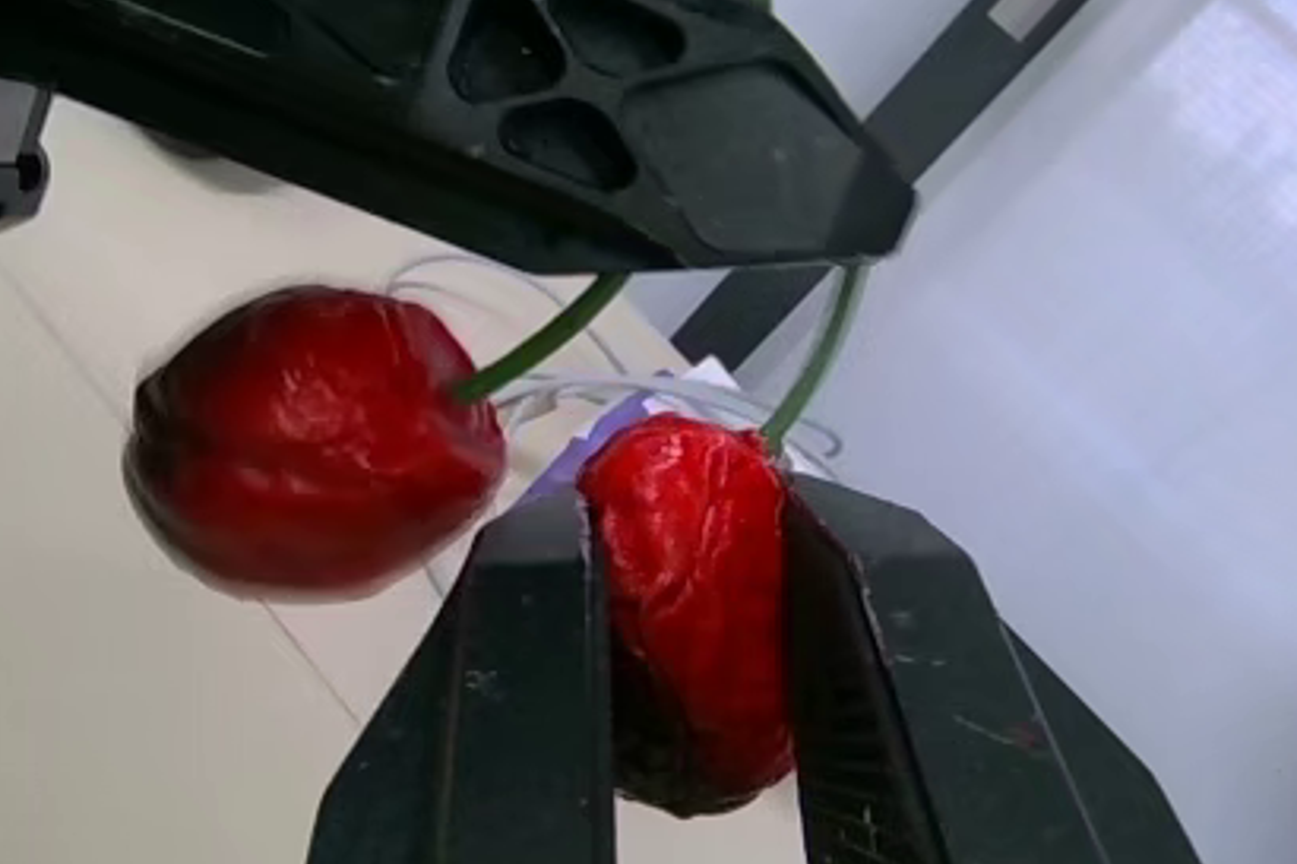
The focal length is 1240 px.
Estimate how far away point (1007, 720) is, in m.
0.065
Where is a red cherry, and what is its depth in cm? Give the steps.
Pixel: (302, 463)
Opposite edges: (158, 537), (464, 353)
Span in the image = √((464 − 158)² + (537 − 353)²) = 357 px
Physical span ≈ 2.9 cm
Distance = focal length × physical span / span in the image = 1240 × 2.9 / 357 = 10.1 cm
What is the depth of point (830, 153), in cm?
9.5
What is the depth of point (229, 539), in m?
0.097
